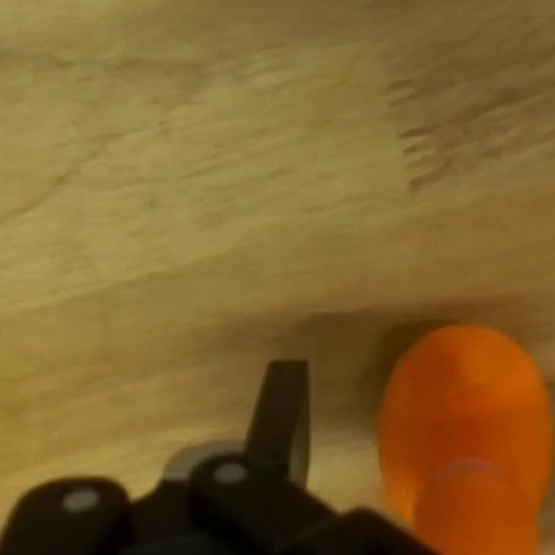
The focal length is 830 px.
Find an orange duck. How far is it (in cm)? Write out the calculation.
Location: (466, 399)
Endpoints: (379, 454), (553, 454)
Size in the image = 553 - 379 = 174 px
True size ≈ 3.5 cm
Depth = focal length · true size / size in the image = 830 · 3.5 / 174 = 16.7 cm
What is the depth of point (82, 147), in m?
0.173
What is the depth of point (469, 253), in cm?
17.8
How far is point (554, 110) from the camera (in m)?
0.168
